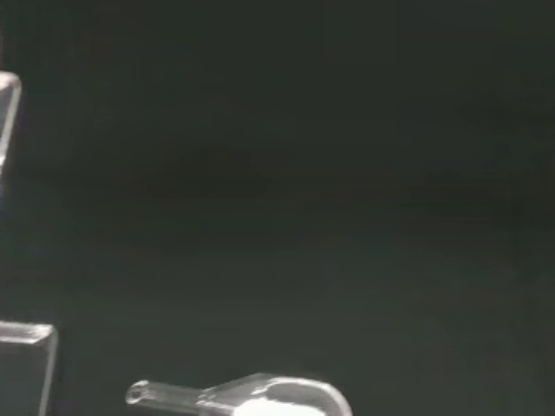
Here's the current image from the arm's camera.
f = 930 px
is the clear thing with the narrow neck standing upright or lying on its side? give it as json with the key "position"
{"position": "lying on its side"}
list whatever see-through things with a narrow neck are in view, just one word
flask
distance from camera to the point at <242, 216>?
Somewhere near 537 mm.
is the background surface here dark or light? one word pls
dark
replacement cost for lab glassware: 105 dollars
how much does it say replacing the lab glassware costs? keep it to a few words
105 dollars
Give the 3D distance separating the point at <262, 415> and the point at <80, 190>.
~176 mm
